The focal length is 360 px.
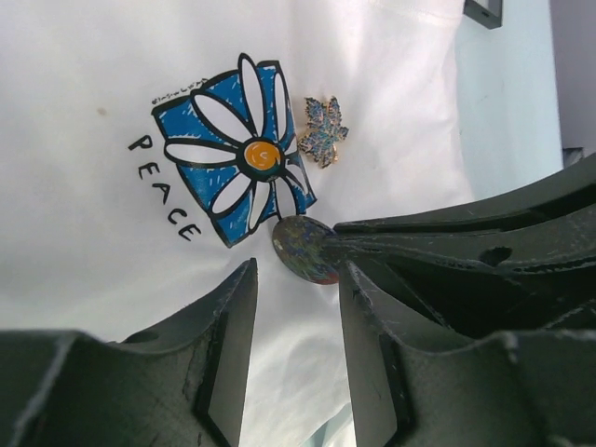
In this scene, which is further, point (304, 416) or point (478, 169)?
point (478, 169)

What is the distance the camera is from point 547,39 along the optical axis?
0.430 meters

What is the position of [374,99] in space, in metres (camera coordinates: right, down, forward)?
(0.046, -0.079, 0.227)

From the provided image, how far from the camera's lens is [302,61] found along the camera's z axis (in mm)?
189

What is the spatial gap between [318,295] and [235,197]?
7.1cm

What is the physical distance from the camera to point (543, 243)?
10.3cm

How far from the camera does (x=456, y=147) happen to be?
0.295m

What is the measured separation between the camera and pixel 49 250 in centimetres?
12.6

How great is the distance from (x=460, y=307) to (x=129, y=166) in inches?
5.21

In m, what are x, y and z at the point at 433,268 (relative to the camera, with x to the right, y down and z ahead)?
(0.045, 0.014, 0.123)

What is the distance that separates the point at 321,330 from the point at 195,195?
3.81 inches

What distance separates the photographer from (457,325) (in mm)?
123

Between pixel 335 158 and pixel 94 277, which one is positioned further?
pixel 335 158

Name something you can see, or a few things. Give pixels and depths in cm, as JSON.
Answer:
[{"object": "round dark brooch", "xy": [304, 249], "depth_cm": 17.2}, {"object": "glittery maple-leaf pin", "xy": [323, 130], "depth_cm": 20.2}]

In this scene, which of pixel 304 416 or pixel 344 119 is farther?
pixel 344 119

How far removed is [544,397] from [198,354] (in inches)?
2.17

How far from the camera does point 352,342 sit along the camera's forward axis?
0.115 m

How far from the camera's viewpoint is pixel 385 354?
0.235 ft
